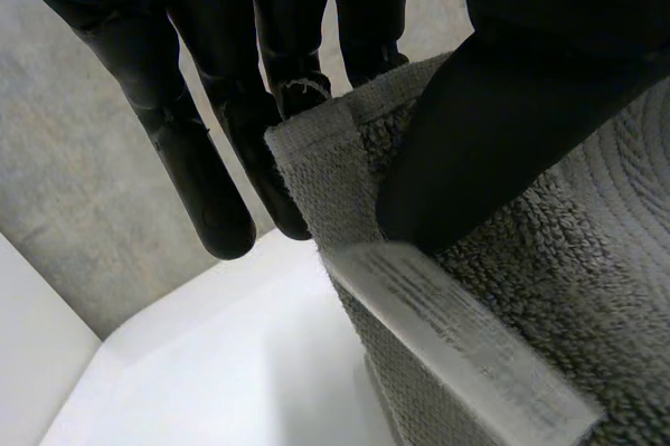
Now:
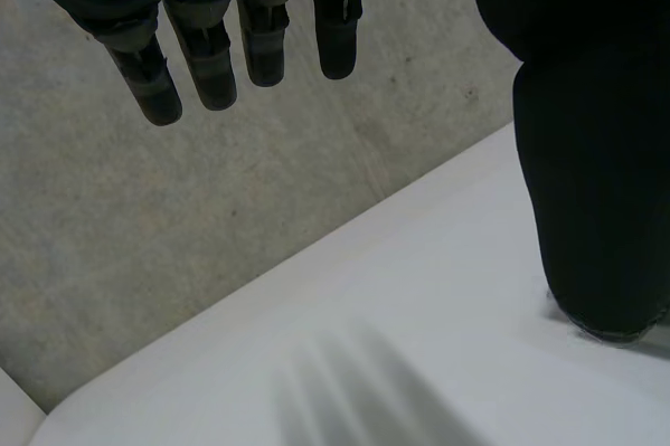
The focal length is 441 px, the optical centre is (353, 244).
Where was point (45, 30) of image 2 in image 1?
out of view
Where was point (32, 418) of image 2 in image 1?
[89, 342]
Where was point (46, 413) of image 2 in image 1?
[101, 339]
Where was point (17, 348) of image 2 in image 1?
[66, 264]
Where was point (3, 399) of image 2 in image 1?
[55, 320]
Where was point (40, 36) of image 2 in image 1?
out of view
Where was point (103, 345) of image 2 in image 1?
[160, 266]
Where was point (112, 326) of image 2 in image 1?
[170, 244]
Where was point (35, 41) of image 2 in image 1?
out of view
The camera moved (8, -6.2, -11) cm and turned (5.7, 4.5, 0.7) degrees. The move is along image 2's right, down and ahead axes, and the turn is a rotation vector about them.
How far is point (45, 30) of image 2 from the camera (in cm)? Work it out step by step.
Same point in image 1: out of view, so can't triangulate
Depth ≈ 52.4 cm
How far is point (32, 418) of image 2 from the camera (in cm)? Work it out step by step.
Same point in image 1: (89, 342)
Lens distortion: small
With the camera's turn undone = (89, 342) rotated by (-5.7, -4.5, -0.7) degrees = (32, 400)
Parallax in y = 400 − 418 = -18 px
Pixels from centre = 400 − 244 = 156 px
Depth = (focal length × move down − pixels from centre × move ahead) / parallax = (441 × (-6.2) − 156 × (-11)) / (-18) = (-2734.2 − (-1716)) / (-18) = -1018.2 / (-18) = 56.6 cm
